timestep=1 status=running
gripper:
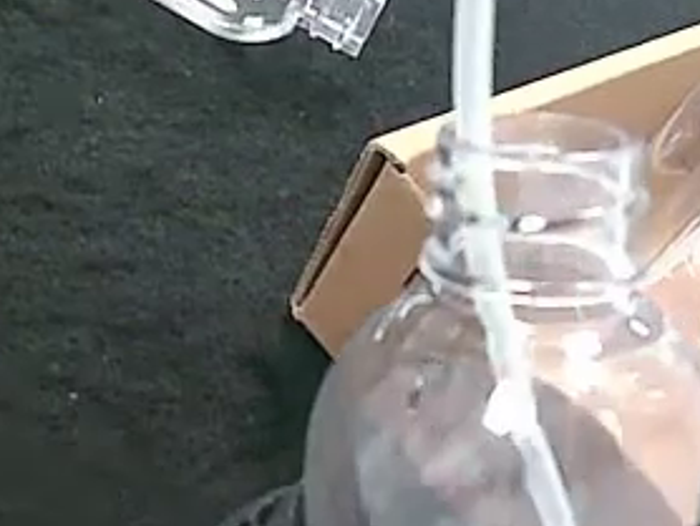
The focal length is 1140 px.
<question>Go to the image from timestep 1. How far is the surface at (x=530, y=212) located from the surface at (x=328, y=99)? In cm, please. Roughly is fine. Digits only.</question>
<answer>17</answer>
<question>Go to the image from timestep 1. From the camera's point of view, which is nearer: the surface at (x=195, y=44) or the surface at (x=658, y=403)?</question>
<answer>surface at (x=658, y=403)</answer>
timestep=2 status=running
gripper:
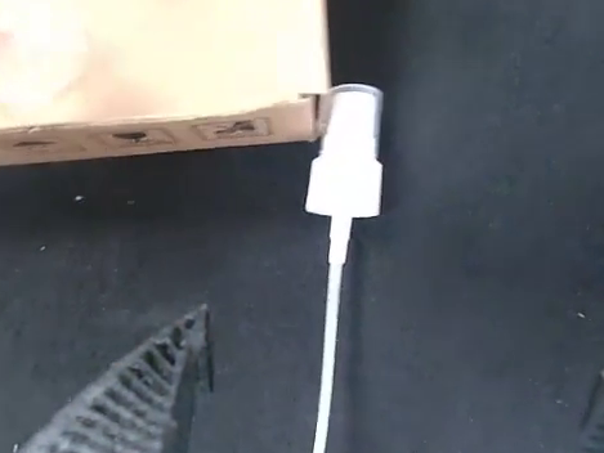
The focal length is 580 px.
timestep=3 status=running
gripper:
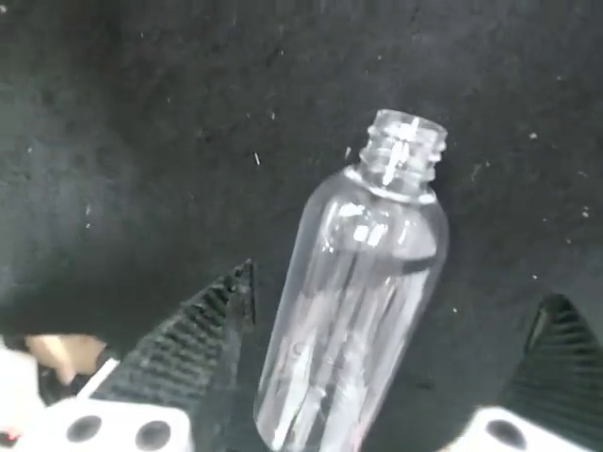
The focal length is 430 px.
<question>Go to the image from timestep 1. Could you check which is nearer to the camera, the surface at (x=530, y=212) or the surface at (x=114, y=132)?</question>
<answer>surface at (x=530, y=212)</answer>
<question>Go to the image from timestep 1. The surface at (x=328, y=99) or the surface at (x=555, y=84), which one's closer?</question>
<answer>surface at (x=555, y=84)</answer>
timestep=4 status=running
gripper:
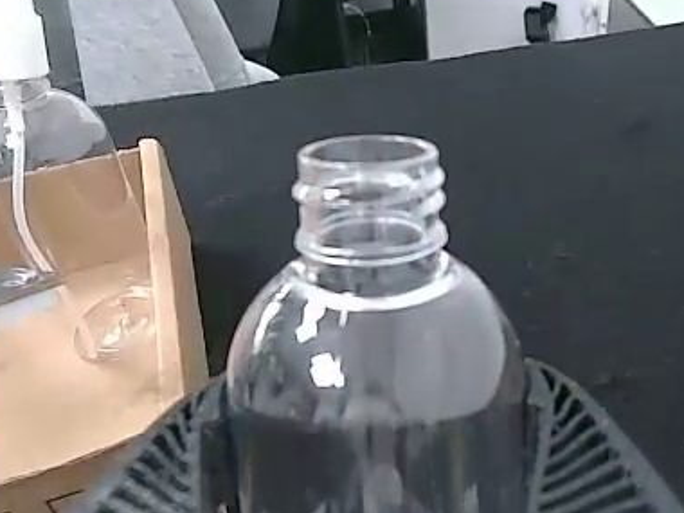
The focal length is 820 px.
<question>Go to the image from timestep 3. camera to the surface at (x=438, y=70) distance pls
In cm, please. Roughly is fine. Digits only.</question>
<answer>12</answer>
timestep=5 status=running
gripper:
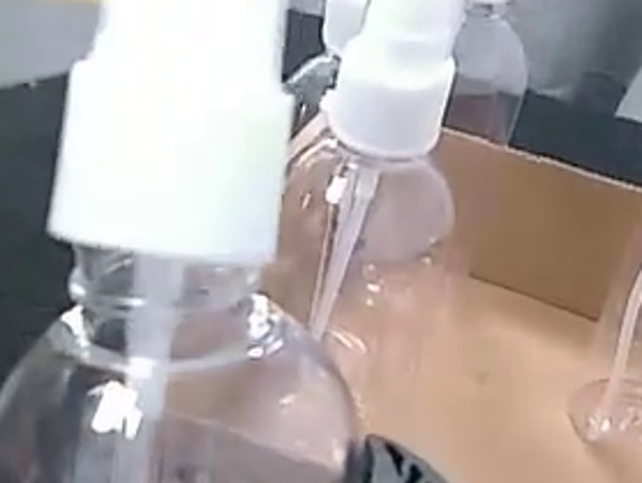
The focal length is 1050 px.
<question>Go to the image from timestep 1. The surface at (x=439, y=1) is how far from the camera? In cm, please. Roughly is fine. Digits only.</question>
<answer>32</answer>
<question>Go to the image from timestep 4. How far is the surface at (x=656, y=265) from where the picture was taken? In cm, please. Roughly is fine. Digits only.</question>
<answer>28</answer>
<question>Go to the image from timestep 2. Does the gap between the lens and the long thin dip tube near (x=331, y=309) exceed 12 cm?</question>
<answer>yes</answer>
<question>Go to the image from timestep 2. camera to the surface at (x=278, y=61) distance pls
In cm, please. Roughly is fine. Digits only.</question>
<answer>21</answer>
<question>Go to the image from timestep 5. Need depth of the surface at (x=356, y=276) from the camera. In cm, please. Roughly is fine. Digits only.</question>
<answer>23</answer>
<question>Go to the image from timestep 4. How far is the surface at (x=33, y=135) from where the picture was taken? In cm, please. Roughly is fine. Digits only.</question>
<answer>26</answer>
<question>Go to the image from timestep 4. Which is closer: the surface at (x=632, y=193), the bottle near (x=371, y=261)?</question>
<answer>bottle near (x=371, y=261)</answer>
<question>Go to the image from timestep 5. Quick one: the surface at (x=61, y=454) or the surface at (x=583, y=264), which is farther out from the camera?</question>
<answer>surface at (x=583, y=264)</answer>
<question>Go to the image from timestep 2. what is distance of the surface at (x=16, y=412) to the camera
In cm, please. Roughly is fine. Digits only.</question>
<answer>21</answer>
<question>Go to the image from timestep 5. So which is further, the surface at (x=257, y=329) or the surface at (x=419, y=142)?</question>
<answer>surface at (x=419, y=142)</answer>
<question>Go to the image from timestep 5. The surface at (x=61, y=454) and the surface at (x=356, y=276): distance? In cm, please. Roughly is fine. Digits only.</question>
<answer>13</answer>
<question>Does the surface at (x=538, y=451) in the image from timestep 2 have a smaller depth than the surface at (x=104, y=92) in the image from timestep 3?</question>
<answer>no</answer>
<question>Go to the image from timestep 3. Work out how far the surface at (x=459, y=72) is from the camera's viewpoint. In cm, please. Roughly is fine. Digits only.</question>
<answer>12</answer>
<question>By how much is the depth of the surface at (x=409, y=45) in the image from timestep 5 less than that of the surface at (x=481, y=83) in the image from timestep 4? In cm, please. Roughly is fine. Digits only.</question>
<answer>19</answer>
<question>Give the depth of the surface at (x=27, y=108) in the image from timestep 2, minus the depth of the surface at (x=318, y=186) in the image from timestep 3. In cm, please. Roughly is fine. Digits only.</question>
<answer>8</answer>
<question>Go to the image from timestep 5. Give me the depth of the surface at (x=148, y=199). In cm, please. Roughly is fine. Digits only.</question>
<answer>10</answer>
